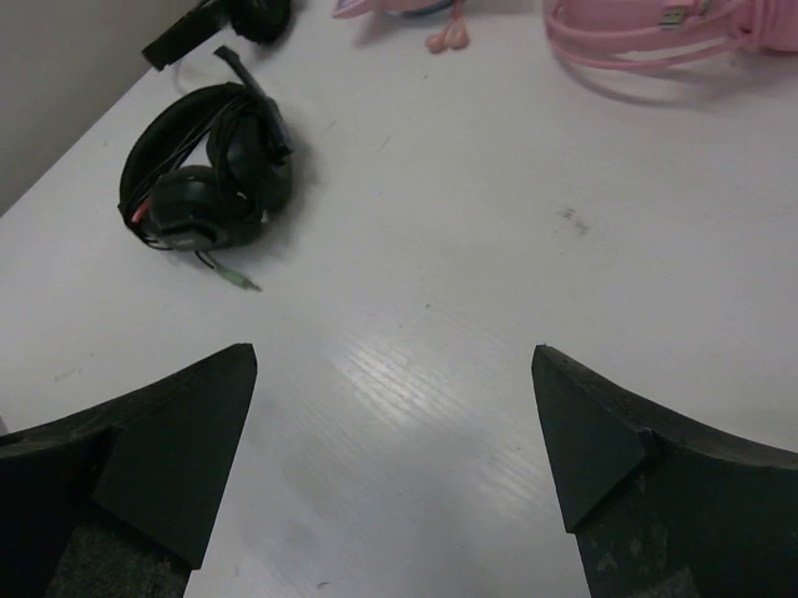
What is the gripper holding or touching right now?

The gripper isn't holding or touching anything.

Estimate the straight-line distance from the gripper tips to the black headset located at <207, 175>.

Approximately 272 millimeters

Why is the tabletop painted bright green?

It isn't green; the tabletop is white.

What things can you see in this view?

Black headsets, pink earbuds, a pink cable and other pink items, on a white surface.

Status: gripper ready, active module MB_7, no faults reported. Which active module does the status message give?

The active module is MB_7.

